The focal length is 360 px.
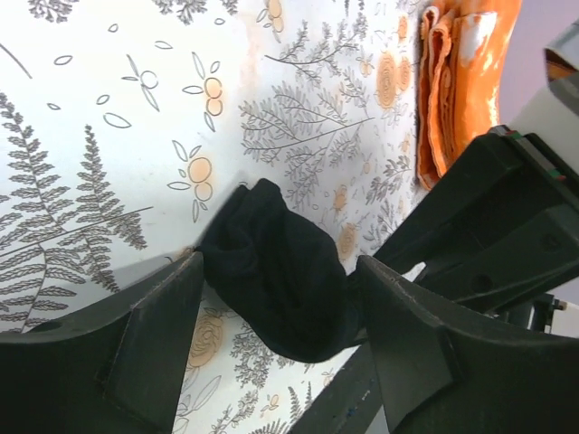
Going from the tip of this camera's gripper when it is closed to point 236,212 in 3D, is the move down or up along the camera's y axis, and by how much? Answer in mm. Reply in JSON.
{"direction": "up", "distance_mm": 22}

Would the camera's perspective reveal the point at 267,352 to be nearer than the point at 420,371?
No

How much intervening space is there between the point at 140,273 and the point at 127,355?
6.8cm

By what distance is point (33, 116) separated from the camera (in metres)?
0.105

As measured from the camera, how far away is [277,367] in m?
0.229

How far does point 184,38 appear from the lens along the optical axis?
14.1 centimetres

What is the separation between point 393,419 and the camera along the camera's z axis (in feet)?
0.332

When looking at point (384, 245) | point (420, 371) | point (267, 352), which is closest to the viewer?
point (420, 371)

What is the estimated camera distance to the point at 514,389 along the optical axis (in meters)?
0.053

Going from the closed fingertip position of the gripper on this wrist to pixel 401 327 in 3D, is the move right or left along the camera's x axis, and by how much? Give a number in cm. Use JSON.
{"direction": "right", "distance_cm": 3.3}

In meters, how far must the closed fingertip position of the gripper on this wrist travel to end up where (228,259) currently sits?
0.024

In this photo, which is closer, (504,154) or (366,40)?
(504,154)

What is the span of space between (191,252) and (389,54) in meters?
0.250

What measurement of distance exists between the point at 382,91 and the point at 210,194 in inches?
7.88

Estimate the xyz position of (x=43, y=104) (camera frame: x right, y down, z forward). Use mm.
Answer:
(-72, -35, 106)

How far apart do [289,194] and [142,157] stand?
98mm

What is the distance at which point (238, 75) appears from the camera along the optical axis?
167 mm

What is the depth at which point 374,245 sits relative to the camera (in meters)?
0.328

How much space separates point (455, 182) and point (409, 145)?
21.3 cm

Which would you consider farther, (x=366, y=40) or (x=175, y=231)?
(x=366, y=40)

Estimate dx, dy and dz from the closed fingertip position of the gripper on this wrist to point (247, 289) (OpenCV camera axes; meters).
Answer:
(-0.014, 0.013, 0.008)

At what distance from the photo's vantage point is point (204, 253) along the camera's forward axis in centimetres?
15.8

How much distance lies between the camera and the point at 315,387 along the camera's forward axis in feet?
0.903

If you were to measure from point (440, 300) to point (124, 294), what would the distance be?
8.6 centimetres

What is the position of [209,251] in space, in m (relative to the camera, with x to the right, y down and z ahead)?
(-0.033, 0.014, 0.159)

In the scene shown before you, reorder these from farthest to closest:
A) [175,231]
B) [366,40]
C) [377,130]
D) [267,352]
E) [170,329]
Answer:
[377,130] → [366,40] → [267,352] → [175,231] → [170,329]

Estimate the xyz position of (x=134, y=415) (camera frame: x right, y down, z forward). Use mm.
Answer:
(-35, 46, 82)
